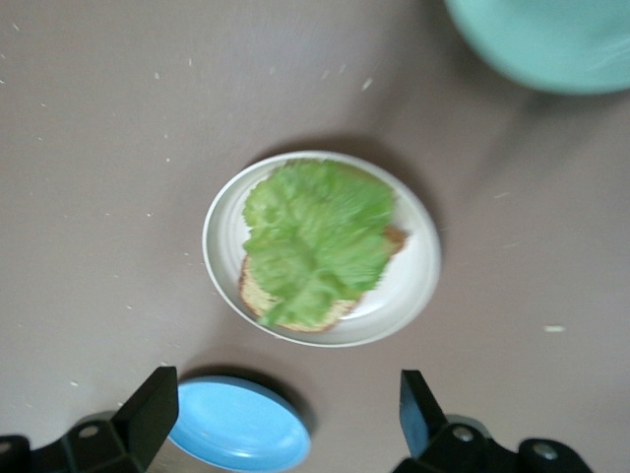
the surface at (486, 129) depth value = 27.0cm.
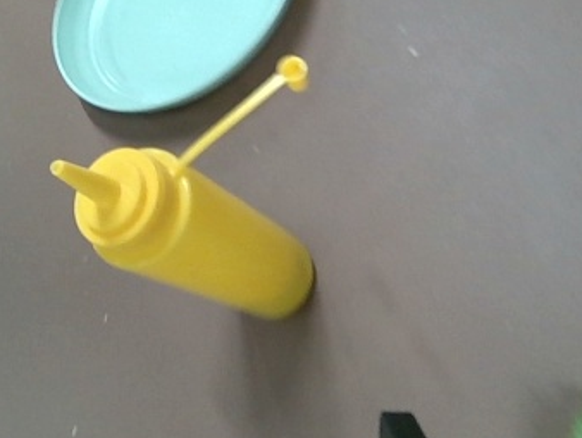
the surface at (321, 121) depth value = 39.3cm.
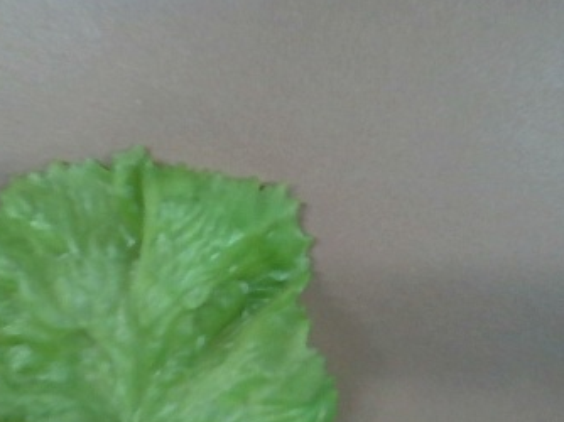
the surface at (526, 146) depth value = 18.8cm.
